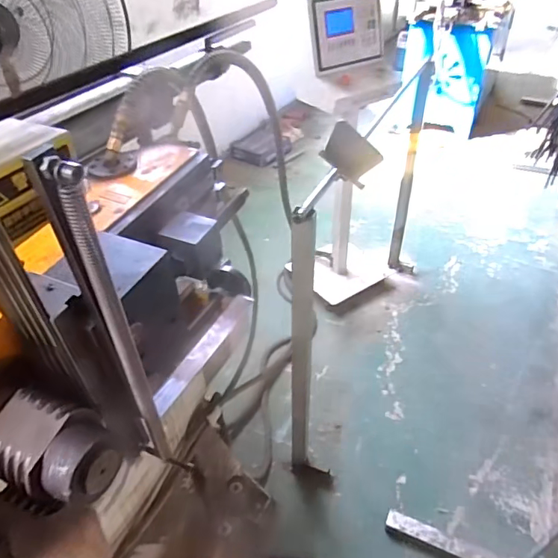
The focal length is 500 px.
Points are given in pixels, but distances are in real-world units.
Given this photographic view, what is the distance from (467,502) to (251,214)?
5.303 ft

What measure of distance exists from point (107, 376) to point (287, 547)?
118.0 cm

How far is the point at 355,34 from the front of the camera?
68.09 inches

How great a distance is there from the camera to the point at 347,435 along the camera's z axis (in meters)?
1.733

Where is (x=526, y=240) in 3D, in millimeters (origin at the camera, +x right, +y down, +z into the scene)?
(1328, -204, 2672)

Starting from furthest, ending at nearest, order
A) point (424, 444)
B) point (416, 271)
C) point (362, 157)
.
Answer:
point (416, 271) → point (424, 444) → point (362, 157)

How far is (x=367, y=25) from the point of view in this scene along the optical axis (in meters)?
1.737

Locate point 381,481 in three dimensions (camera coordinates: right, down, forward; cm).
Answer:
(33.2, 65.6, 159.4)

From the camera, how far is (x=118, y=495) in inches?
36.84

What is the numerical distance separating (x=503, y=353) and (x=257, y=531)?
1236 millimetres

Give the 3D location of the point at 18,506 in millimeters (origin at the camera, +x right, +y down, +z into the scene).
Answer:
(-241, 211, 453)

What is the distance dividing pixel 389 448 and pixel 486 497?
0.327 m

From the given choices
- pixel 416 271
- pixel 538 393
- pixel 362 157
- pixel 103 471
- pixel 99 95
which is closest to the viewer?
pixel 103 471

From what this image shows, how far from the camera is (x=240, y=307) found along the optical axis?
1402 millimetres

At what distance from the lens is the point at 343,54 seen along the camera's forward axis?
1737 mm

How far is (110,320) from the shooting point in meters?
0.401

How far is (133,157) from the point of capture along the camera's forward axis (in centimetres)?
65.3

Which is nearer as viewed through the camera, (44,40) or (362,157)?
(362,157)

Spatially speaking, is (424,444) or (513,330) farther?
(513,330)

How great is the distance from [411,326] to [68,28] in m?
1.670

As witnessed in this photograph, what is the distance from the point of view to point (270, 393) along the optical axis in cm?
185.3

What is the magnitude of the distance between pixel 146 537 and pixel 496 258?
87.43 inches

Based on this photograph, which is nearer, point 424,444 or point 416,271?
point 424,444
